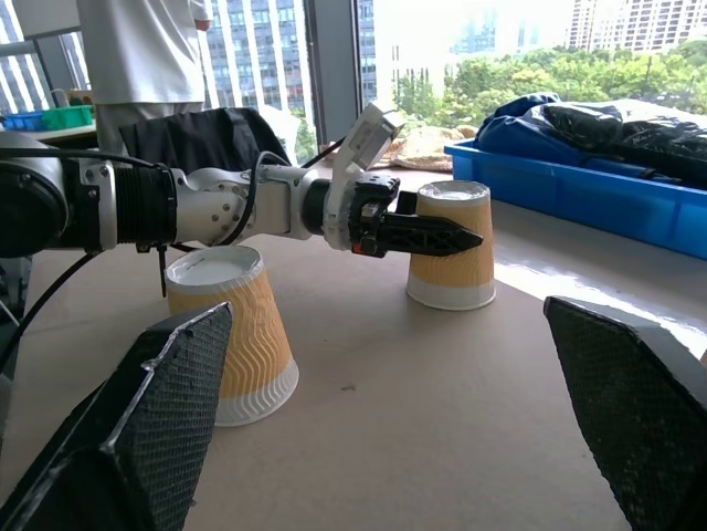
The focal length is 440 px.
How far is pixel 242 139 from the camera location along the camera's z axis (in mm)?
1079

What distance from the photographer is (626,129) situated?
1.462ft

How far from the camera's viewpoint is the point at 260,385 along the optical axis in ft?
0.807

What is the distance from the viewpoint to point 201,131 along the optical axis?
106.1cm

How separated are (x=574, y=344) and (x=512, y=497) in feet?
0.458

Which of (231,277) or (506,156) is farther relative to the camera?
(506,156)

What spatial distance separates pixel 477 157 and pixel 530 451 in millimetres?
429

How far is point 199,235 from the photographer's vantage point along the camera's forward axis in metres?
0.335

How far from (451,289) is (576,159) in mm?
254

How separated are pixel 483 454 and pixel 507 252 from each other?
24.5cm

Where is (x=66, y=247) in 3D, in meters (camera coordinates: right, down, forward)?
(-0.189, -0.011, 0.292)

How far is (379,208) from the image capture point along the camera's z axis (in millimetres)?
322

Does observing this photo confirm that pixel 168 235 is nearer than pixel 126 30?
Yes

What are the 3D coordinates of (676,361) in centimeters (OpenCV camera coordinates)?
(5.1, 1.5, 6.5)

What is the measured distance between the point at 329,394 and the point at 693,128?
1.398 feet

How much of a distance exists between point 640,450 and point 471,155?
0.541 metres

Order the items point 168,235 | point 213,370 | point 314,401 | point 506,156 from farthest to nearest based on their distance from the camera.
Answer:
point 506,156 > point 168,235 > point 314,401 > point 213,370

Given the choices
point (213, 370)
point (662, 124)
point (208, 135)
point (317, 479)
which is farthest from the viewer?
point (208, 135)

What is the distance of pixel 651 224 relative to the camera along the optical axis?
0.404m

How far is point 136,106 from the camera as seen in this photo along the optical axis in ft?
4.099

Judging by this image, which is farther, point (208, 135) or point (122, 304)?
point (208, 135)

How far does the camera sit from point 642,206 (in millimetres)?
406

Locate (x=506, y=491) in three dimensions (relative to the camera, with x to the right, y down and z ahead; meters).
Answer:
(0.074, 0.104, 0.194)
